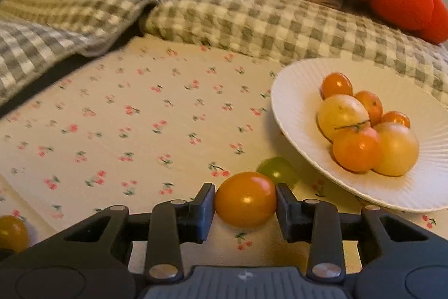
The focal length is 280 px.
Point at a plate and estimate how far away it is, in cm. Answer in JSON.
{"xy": [444, 171], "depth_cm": 19.9}
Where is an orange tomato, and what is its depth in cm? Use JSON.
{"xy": [245, 199], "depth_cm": 12.9}
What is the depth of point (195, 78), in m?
0.317
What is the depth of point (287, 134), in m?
0.193
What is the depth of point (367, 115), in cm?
22.4
